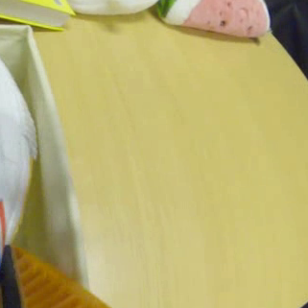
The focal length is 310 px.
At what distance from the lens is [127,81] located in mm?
432

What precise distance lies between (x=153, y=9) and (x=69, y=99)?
14.36 inches

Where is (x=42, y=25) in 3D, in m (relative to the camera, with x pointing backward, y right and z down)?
(-0.398, -0.148, -0.217)

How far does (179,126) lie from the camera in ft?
1.394

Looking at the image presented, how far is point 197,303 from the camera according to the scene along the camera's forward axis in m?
0.294

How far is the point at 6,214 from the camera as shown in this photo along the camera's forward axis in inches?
5.08

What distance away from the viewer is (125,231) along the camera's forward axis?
30.8 centimetres

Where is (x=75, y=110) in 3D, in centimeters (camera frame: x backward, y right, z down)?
(-36.3, -9.5, -6.0)

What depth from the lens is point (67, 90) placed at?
0.376m

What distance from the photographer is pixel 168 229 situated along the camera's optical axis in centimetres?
32.9

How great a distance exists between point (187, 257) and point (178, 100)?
9.81 inches

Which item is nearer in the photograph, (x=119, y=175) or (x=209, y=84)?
(x=119, y=175)

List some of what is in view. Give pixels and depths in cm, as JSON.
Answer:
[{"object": "wooden table", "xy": [203, 174], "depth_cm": 39.4}, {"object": "watermelon-slice plush", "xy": [215, 1], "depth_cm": 52.7}]

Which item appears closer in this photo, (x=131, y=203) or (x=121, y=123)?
(x=131, y=203)

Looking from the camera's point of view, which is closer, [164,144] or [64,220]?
[64,220]

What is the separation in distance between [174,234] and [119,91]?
0.223 metres

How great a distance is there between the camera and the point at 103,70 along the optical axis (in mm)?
424

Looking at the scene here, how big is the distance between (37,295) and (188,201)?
0.896 ft
